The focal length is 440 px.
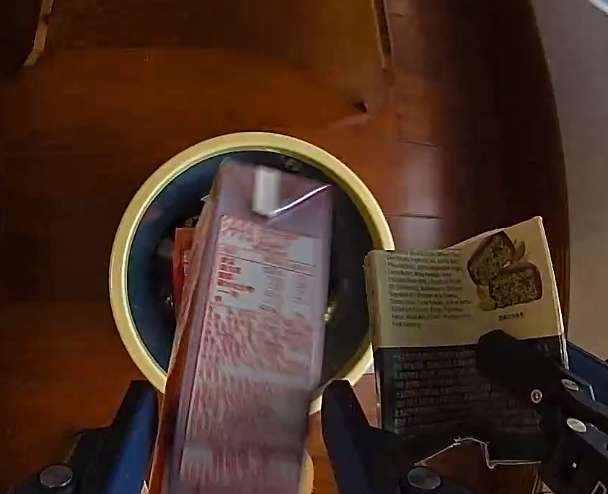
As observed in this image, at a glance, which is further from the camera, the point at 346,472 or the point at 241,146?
the point at 241,146

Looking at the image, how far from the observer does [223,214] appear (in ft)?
0.41

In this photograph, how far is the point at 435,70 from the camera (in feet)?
2.34

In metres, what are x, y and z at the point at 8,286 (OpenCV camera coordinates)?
(-0.386, 0.047, 0.489)

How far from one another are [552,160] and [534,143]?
0.07 m

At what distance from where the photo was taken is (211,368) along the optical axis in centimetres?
10.4

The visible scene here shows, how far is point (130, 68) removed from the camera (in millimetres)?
548

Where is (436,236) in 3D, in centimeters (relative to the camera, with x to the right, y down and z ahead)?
(21.4, -1.8, 69.5)

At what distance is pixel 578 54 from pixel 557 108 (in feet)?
0.38

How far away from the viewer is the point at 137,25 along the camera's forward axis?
21.74 inches

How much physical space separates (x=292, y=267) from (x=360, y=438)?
5.2 centimetres

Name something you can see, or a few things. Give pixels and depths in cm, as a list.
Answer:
- round bin [128, 255]: 32.2 cm
- pink carton [242, 357]: 10.7 cm

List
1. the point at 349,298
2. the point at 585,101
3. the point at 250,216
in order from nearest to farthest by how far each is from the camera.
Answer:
1. the point at 250,216
2. the point at 349,298
3. the point at 585,101

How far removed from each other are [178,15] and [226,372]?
2.030 ft

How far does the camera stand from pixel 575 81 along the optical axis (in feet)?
2.11

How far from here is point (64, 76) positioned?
51.7 cm

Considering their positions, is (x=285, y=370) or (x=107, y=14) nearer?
(x=285, y=370)

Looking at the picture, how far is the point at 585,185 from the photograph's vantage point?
2.121 ft
